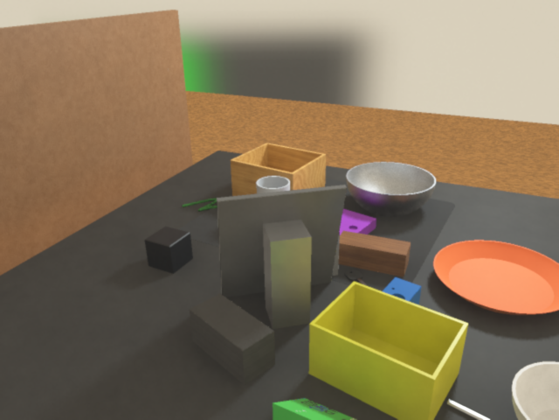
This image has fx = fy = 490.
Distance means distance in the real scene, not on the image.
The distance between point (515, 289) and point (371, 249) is 209 mm.
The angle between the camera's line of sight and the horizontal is 26°.
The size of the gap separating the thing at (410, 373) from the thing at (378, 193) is 299 mm.
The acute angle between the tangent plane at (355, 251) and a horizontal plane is 90°.
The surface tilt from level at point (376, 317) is 90°.
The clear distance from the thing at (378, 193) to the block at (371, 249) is 116 mm.
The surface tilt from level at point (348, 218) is 0°.
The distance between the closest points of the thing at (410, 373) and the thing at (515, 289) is 113 mm.
